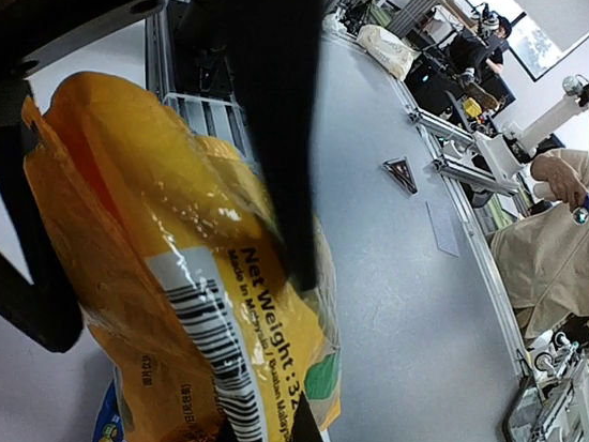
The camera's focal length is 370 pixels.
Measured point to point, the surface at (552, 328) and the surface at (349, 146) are 0.76 metres apart.
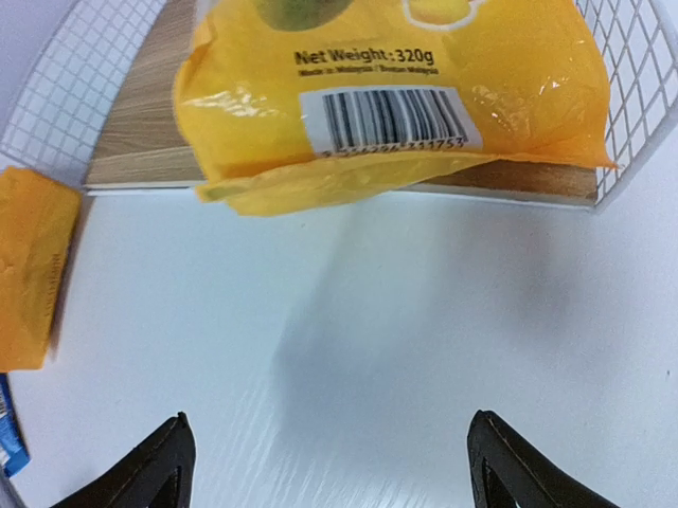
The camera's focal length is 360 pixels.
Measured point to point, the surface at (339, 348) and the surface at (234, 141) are 0.09 metres apart.
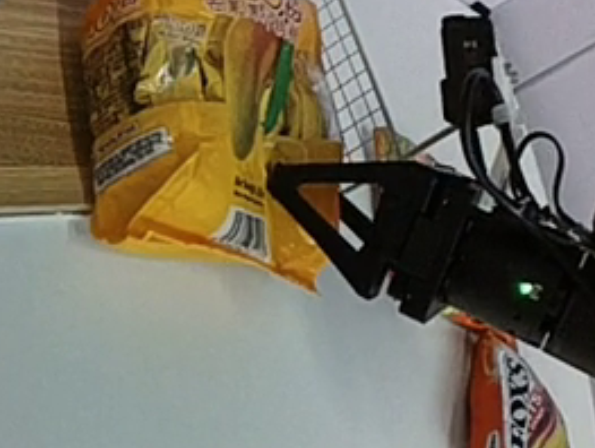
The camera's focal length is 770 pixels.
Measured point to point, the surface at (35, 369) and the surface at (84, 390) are 0.03 metres apart.
